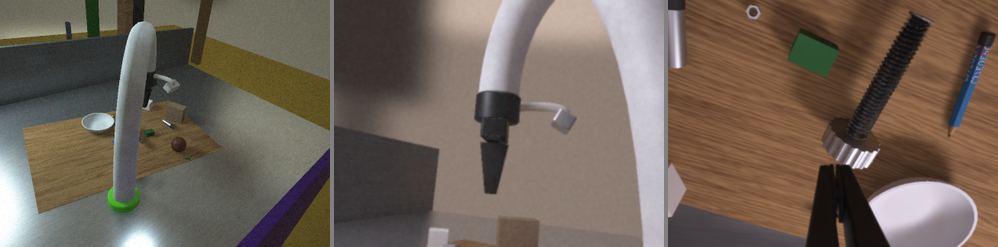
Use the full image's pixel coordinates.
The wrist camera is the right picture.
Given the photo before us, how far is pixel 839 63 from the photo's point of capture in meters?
0.234

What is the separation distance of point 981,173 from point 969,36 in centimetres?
15.1

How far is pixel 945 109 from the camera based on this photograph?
10.42 inches

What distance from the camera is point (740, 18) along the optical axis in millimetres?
208

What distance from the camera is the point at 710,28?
0.689ft

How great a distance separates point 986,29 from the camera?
0.229 metres

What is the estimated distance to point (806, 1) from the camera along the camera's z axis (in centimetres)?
20.6

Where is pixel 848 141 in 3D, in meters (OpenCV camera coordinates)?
(0.012, 0.014, 0.226)

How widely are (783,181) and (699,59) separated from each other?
0.149 meters

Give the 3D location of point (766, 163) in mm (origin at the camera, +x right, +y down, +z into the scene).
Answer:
(-67, 40, 282)

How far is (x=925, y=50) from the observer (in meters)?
0.234

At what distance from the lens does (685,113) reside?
0.809 ft

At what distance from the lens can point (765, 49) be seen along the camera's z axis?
0.222m

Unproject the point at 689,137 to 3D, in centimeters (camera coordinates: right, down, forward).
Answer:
(-13.8, 1.4, 26.0)
